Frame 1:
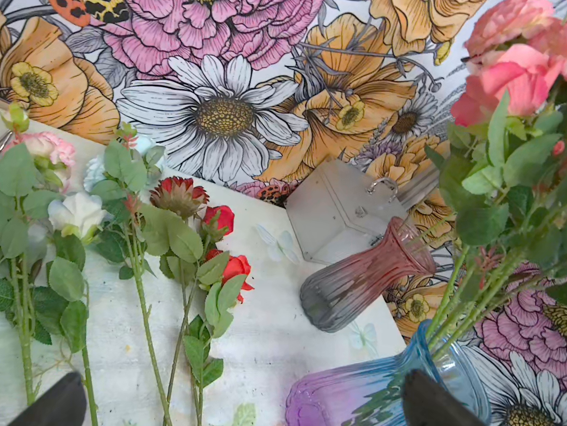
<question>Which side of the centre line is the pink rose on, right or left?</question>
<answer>Right</answer>
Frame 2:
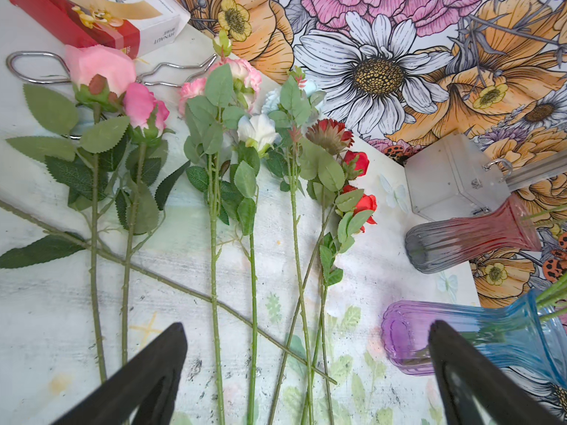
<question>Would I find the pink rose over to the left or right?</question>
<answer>Left</answer>
